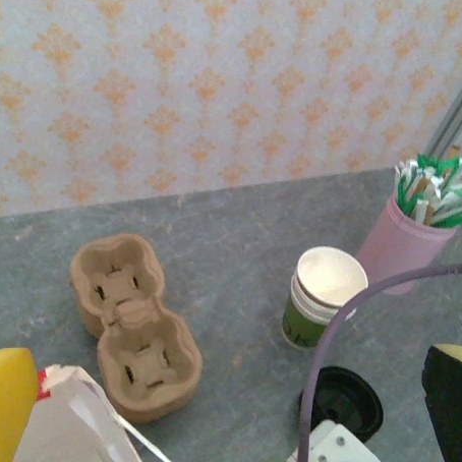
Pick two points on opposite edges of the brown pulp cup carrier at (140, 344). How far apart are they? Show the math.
Actual size ≈ 22.1 cm
Edge pixels: (94, 241), (170, 411)
Size in pixels = √((170 − 94)² + (411 − 241)²) = 186 px
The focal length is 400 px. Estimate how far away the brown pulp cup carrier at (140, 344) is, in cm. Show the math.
Distance from the camera = focal length × actual size / size in pixels = 400 × 22.1 / 186 = 47.5 cm
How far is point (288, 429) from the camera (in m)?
0.494
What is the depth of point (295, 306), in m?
0.511
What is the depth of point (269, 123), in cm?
72.5
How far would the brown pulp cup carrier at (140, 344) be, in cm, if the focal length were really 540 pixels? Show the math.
Distance from the camera = focal length × actual size / size in pixels = 540 × 22.1 / 186 = 64.2 cm
